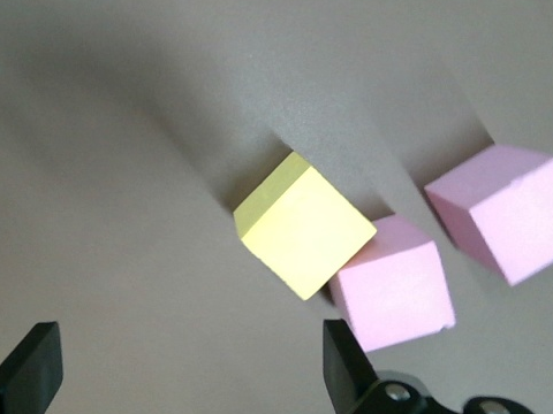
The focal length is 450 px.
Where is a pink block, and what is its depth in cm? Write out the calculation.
Location: (510, 207)
Edge pixels: (479, 154), (545, 267)
Span in the image = √((545 - 479)² + (267 - 154)²) = 131 px
Real span ≈ 8.4 cm
Depth = focal length · real span / span in the image = 450 · 8.4 / 131 = 28.9 cm
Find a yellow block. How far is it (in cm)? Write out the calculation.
Location: (295, 222)
Edge pixels: (259, 186), (341, 266)
Span in the image = √((341 - 259)² + (266 - 186)²) = 115 px
Real span ≈ 7.4 cm
Depth = focal length · real span / span in the image = 450 · 7.4 / 115 = 29.0 cm
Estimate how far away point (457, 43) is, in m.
0.308
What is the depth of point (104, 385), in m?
0.343
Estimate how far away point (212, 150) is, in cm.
31.6
